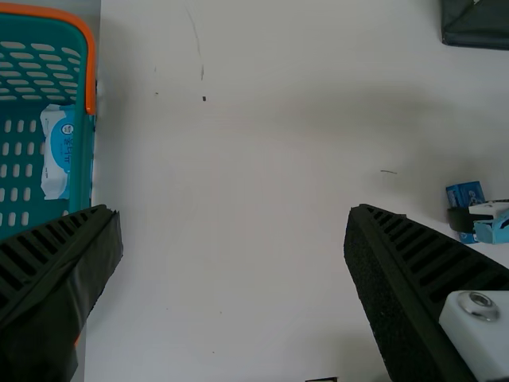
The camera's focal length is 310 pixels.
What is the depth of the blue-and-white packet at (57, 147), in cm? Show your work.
Actual span ≈ 14.1 cm
Endpoints: (57, 105), (57, 198)
Span in the image = 198 − 105 = 93 px
Distance from the camera = focal length × actual span ÷ span in the image = 310 × 14.1 ÷ 93 = 47.0 cm
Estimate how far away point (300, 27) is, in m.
0.43
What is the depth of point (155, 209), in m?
0.36
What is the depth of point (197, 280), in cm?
34.9
